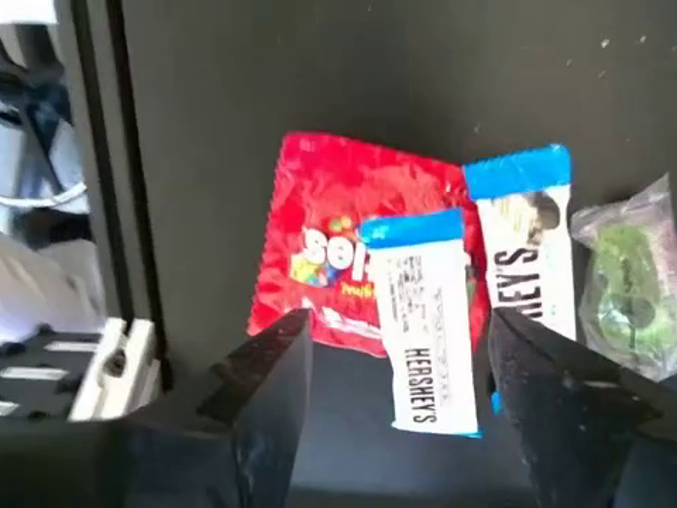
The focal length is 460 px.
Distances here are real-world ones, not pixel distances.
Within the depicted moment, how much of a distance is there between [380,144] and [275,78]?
42mm

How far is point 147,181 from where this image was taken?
0.571ft

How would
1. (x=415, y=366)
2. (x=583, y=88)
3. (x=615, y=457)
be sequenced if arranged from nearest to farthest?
1. (x=615, y=457)
2. (x=583, y=88)
3. (x=415, y=366)

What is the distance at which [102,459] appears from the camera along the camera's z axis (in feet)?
0.116

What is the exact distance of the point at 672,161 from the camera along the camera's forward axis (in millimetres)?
140

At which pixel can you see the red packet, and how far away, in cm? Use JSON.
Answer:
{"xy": [343, 261], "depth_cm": 15.9}

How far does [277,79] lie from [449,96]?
5.8cm

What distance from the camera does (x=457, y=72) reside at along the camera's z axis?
0.145 meters

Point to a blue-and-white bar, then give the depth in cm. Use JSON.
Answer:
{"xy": [430, 318], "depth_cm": 15.5}

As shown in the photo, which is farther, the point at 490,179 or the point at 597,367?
the point at 490,179

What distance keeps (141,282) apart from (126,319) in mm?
16

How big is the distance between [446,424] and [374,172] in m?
0.098

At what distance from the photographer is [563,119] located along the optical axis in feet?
0.468

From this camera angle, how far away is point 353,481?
19.2 centimetres

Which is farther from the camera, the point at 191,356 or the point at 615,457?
the point at 191,356

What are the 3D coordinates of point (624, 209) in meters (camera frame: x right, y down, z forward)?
(0.091, -0.014, 0.141)

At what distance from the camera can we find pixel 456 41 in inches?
5.61

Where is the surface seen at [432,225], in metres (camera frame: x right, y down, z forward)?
(0.030, -0.009, 0.147)

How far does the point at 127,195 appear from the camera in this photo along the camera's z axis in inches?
6.92
